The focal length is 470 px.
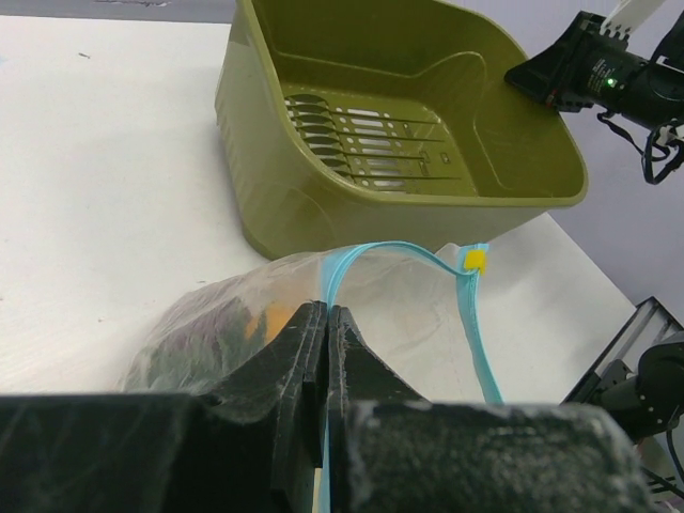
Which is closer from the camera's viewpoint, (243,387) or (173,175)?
(243,387)

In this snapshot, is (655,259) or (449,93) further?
(655,259)

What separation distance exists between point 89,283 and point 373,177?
1.083ft

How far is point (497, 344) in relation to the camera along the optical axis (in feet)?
1.779

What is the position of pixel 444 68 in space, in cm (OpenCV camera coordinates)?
(13.6, -24.9, 61.7)

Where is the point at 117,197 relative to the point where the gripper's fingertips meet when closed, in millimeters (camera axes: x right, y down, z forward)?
(-211, -75, 292)

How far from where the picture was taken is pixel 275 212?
1.336 feet

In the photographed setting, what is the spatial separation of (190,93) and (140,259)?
0.844 ft

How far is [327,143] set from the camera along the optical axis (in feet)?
1.847

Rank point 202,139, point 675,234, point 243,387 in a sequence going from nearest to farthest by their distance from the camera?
1. point 243,387
2. point 202,139
3. point 675,234

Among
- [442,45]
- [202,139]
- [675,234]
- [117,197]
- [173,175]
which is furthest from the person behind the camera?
[675,234]

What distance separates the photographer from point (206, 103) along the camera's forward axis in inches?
22.58

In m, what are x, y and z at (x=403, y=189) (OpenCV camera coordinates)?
(0.076, -0.082, 0.574)

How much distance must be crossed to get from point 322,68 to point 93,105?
264 millimetres

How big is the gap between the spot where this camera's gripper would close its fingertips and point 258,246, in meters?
0.319

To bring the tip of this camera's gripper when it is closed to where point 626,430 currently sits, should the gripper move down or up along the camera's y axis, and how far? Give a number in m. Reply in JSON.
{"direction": "down", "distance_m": 0.179}

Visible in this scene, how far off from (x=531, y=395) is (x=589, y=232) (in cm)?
40.0

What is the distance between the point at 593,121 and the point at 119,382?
2.498ft

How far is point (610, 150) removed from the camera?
0.735 metres

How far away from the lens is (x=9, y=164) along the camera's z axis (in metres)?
0.413

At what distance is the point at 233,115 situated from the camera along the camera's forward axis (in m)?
0.449

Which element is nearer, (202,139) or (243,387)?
(243,387)

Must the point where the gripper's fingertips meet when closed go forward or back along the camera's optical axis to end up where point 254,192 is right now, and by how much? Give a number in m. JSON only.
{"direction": "forward", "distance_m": 0.273}

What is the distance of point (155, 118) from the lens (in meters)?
0.523

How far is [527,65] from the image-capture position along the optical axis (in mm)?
538

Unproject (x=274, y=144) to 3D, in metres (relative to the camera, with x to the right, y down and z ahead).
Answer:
(-0.054, -0.089, 0.373)

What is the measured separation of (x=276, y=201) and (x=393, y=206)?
10.3 centimetres
